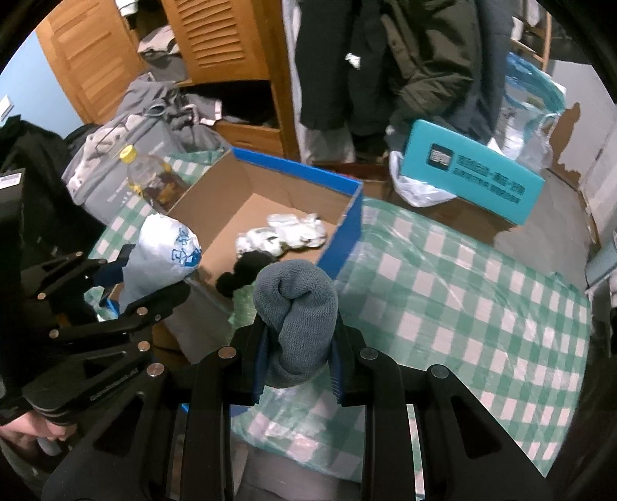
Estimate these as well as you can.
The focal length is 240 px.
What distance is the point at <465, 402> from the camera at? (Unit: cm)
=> I'd estimate 4.8 centimetres.
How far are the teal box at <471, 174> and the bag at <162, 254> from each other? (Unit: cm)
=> Close to 53.9 centimetres.
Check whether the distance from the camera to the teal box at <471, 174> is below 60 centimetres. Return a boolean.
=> true
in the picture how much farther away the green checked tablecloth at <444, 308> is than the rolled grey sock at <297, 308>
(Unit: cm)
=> 19.7 centimetres more distance.
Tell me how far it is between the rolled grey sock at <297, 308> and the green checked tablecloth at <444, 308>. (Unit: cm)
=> Just about 29.6 centimetres.
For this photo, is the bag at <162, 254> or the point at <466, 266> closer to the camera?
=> The bag at <162, 254>, by the look of it.
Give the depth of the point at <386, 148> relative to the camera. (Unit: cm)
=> It's roughly 79.6 centimetres from the lens.
